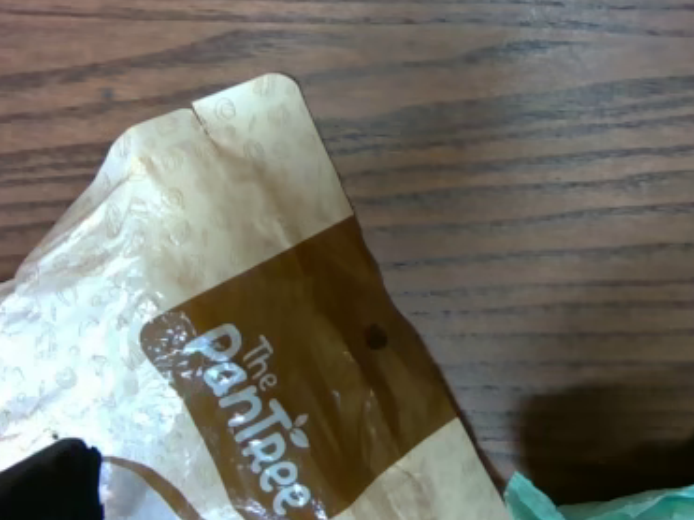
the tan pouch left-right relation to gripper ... Left.
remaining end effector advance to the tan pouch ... 5.3cm.
